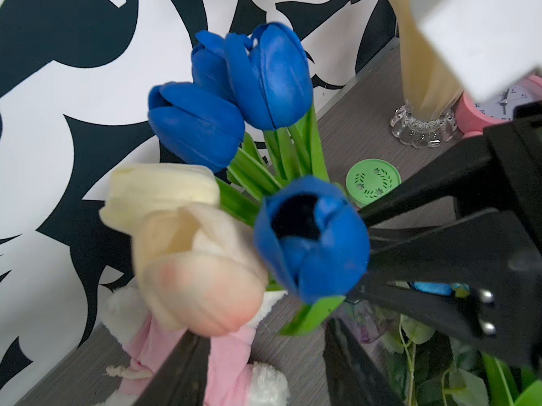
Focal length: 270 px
Taking depth into account, what's the distance between the spot at x=512, y=281 and the blue tulips near x=271, y=74? [cm] Number only. -> 10.8
distance from camera to the blue tulips near x=271, y=74? [cm] Number only. -> 11.0
Please give distance of the spot at x=112, y=286 from the spot at x=99, y=34. [cm] Number only. -> 33.3
Please report the distance between the lens and the spot at x=484, y=39. [cm] Number only. -> 6.2
